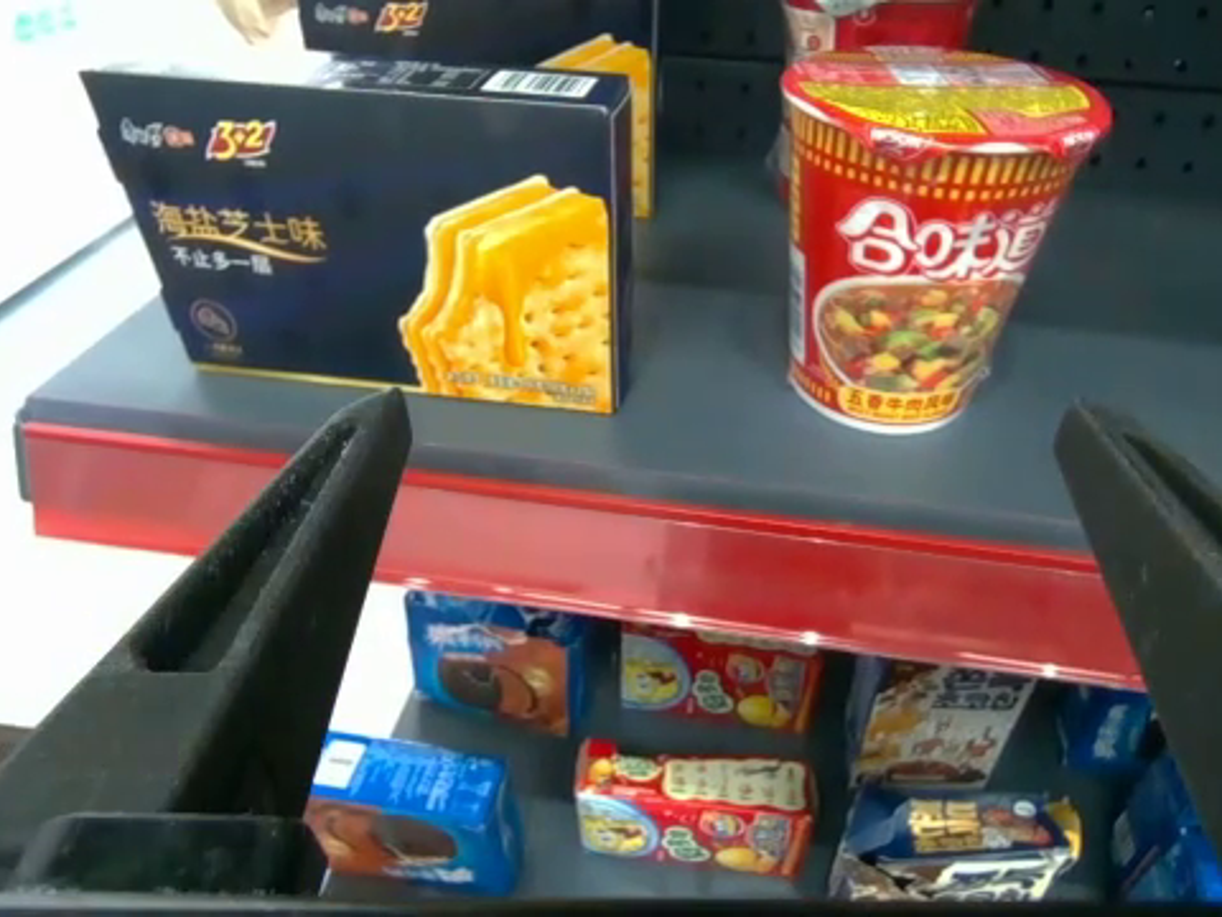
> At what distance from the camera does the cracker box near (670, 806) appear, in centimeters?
61.5 cm
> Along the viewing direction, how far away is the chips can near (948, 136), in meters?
0.251 m
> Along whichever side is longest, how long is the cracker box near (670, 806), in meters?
0.173 m
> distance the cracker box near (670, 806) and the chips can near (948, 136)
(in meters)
0.511 m
